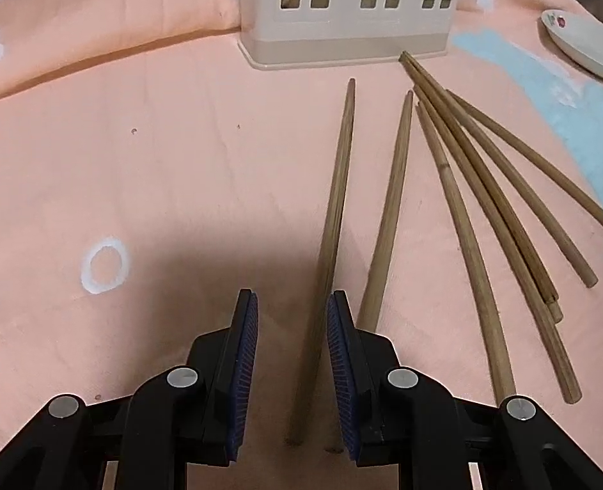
Q1. Work out how far the peach towel at column 109, row 123 is from the point at column 527, row 301. (Unit: centimeters)
A1. 26.1

Q2. Work out how far the point at column 174, row 259 is from the point at column 25, row 181. (Unit: centimeters)
A2. 11.5

Q3. Work out how far the point at column 460, row 294 is from the point at column 306, row 116. (Unit: centimeters)
A3. 14.4

Q4. Work out how far the point at column 488, row 10 is from the point at column 169, row 157. (Unit: centimeters)
A4. 45.8

Q5. Next: depth of the peach towel at column 109, row 123 minus depth of the point at column 460, row 294. (Unit: centimeters)
A5. 5.6

